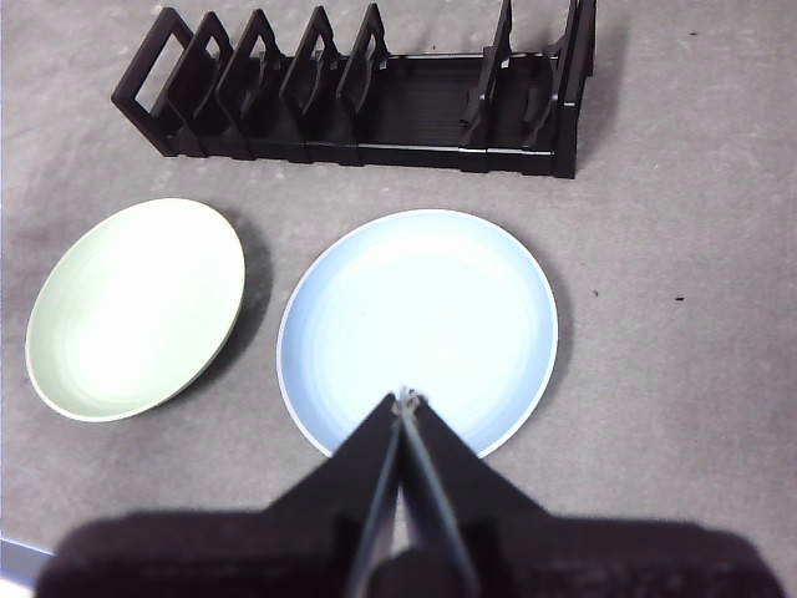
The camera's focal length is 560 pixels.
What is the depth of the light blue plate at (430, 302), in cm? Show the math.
Physical span: about 20.2 cm
Opposite edges: (279, 332), (557, 332)
Apparent span = 557 - 279 = 278 px
Depth = focal length * physical span / apparent span = 560 * 20.2 / 278 = 40.7 cm
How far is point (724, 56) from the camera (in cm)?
44.9
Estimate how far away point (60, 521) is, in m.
0.420
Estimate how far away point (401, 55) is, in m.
0.513
